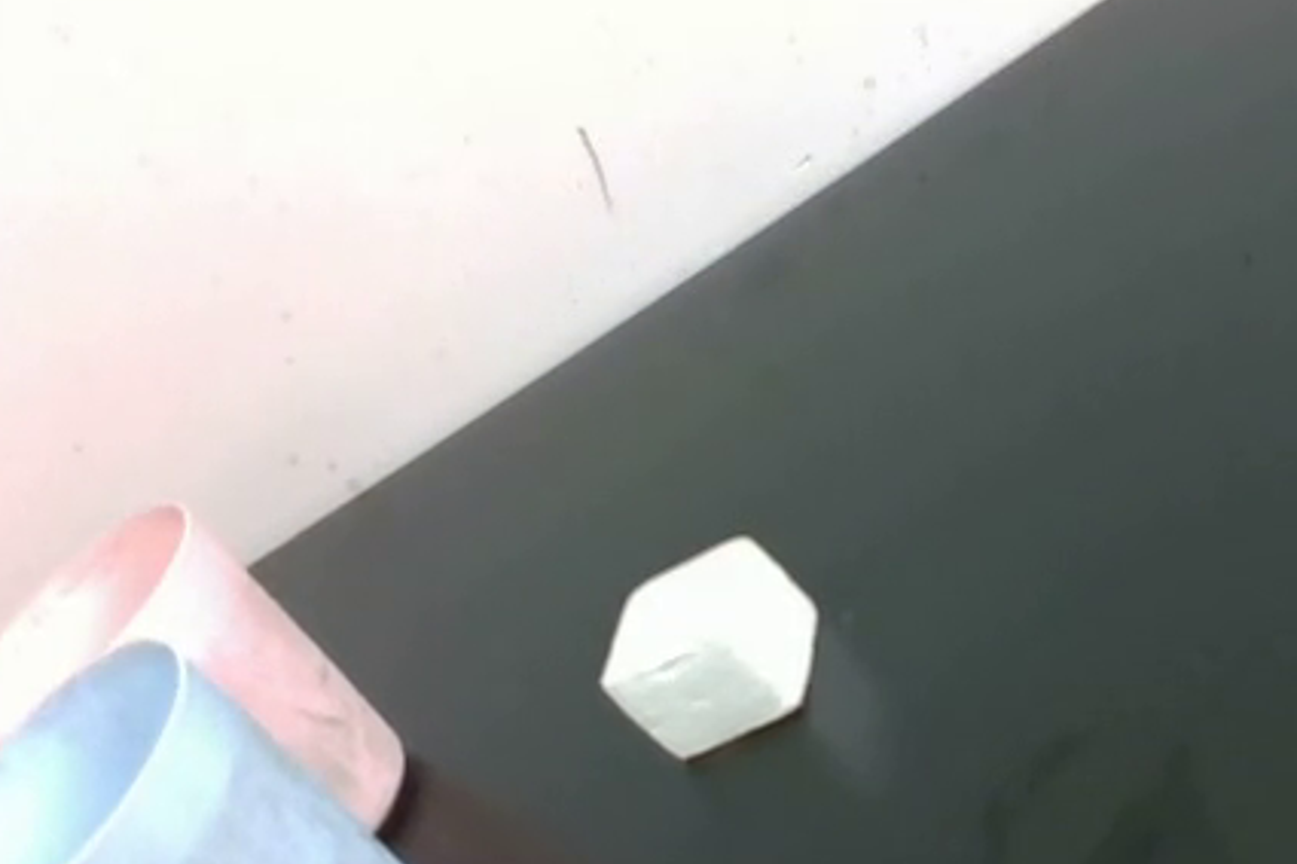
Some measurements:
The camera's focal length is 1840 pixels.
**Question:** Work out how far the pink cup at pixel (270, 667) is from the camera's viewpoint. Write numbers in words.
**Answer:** Forty-four centimetres

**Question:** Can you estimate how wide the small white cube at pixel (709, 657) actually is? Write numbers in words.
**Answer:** Five centimetres

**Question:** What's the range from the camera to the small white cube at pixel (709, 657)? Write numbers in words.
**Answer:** Thirty-nine centimetres

